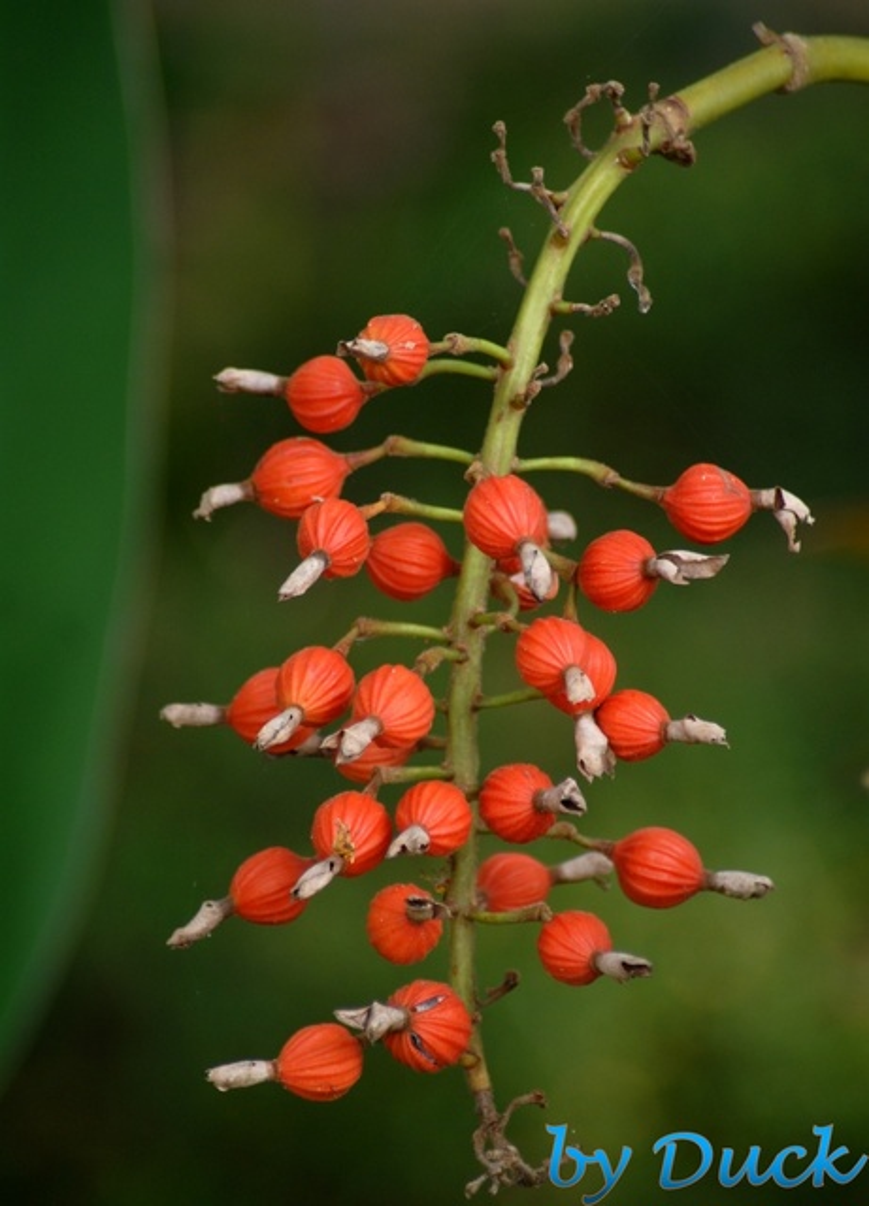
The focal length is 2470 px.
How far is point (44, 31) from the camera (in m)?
0.612
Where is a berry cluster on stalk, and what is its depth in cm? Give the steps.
Location: (457, 698)
Edge pixels: (472, 1188), (502, 132)
Size in the image = sqrt((502 - 472)^2 + (1188 - 132)^2) = 1056 px
Real size ≈ 23.6 cm
Distance from the camera = focal length * real size / size in the image = 2470 * 23.6 / 1056 = 55.2 cm
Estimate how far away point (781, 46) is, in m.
0.604
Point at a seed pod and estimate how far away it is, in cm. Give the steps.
Location: (283, 479)
Edge pixels: (196, 507), (347, 460)
Size in the image = sqrt((347 - 196)^2 + (507 - 460)^2) = 158 px
Real size ≈ 3.7 cm
Distance from the camera = focal length * real size / size in the image = 2470 * 3.7 / 158 = 57.8 cm
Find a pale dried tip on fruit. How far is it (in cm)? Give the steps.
Location: (685, 566)
Edge pixels: (643, 568), (726, 562)
Size in the image = sqrt((726 - 643)^2 + (568 - 562)^2) = 83 px
Real size ≈ 1.8 cm
Distance from the camera = focal length * real size / size in the image = 2470 * 1.8 / 83 = 53.6 cm
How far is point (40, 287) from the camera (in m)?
0.625
